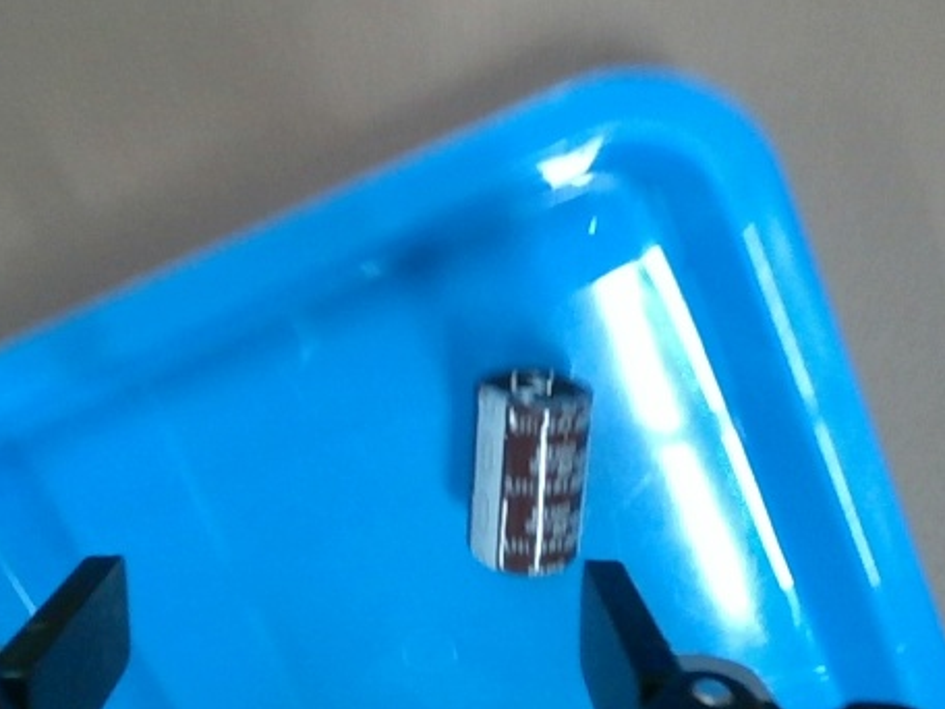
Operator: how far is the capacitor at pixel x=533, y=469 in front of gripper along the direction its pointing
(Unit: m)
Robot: 0.03
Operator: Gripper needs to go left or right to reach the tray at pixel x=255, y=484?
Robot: left
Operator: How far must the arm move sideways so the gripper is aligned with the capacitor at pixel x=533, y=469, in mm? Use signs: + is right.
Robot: 42
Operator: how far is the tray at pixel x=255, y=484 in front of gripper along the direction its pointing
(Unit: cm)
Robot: 7
